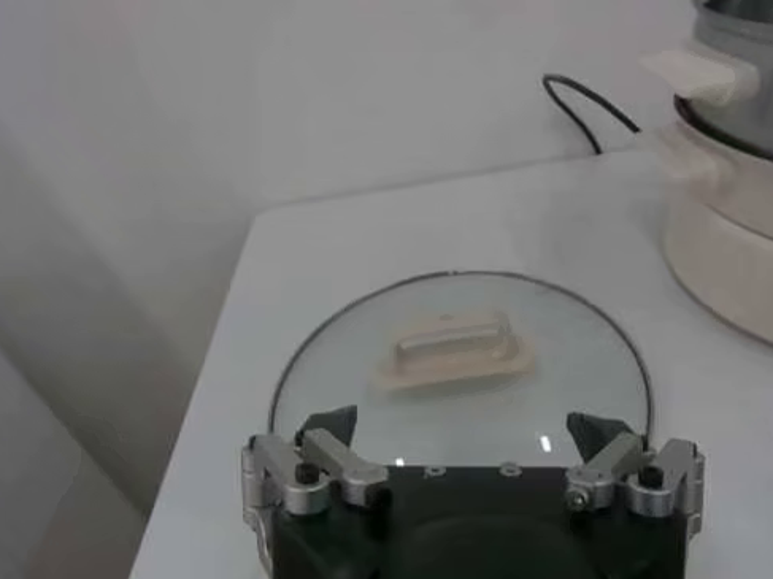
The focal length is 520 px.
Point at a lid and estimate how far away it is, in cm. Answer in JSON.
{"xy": [467, 356], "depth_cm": 37.3}
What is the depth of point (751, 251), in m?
0.371
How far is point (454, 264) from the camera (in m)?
0.529
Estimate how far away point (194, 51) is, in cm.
55.6
